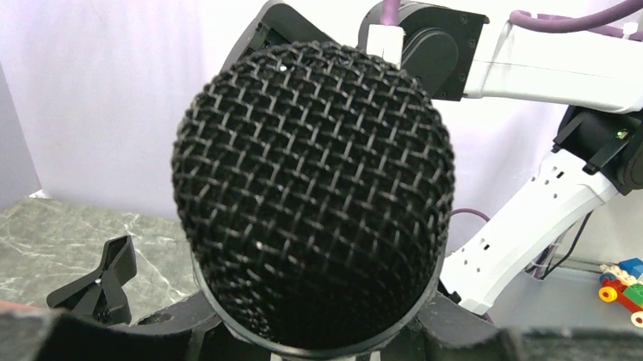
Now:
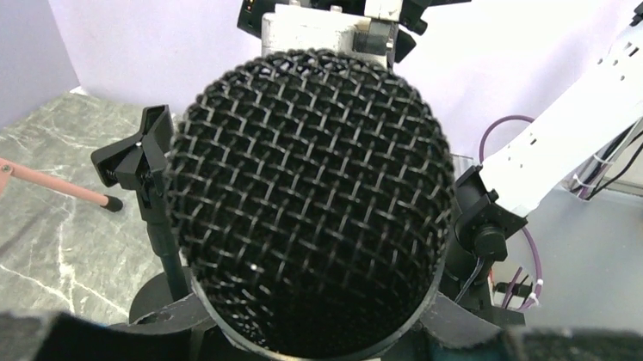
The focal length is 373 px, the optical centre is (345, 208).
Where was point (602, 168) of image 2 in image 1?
[550, 249]
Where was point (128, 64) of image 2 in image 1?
[94, 169]
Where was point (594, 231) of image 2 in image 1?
[552, 311]
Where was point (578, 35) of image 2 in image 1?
[511, 136]
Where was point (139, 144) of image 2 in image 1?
[98, 281]
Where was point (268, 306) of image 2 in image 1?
on the gripper
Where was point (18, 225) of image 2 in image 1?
out of view
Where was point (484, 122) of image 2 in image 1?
hidden
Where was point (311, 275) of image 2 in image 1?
on the gripper
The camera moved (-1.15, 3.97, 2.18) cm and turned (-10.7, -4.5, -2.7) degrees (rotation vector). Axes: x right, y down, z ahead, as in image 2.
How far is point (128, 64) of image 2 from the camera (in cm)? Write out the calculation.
Match in image 1: (94, 169)
Lens distortion: small
Without the rotation = (94, 169) rotated by (10.7, 4.5, 2.7) degrees = (129, 89)
Shift in y = 89 − 64 = 25 px
Pixels from centre = 89 − 208 = -119 px
Depth = (focal length × move down − pixels from centre × move ahead) / shift = (373 × 3.97 − (-119) × 2.18) / 25 = (1480.81 − (-259.42)) / 25 = 1740.23 / 25 = 69.6 cm
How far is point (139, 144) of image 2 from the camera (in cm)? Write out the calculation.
Match in image 1: (98, 281)
Lens distortion: small
Without the rotation = (98, 281) rotated by (10.7, 4.5, 2.7) degrees = (140, 198)
Shift in y = 198 − 144 = 54 px
Pixels from centre = 198 − 208 = -10 px
Depth = (focal length × move down − pixels from centre × move ahead) / shift = (373 × 3.97 − (-10) × 2.18) / 54 = (1480.81 − (-21.8)) / 54 = 1502.61 / 54 = 27.8 cm
